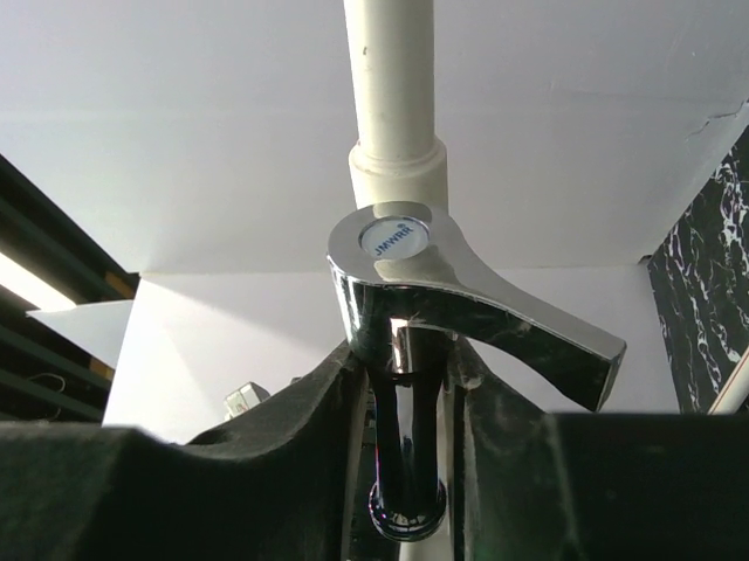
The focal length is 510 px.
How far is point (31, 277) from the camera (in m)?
2.102
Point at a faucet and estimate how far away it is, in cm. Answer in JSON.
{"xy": [425, 297], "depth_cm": 10.4}
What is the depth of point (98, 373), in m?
2.511
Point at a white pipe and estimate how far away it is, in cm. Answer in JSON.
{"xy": [398, 163], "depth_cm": 16.4}
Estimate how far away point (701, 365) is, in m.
0.704
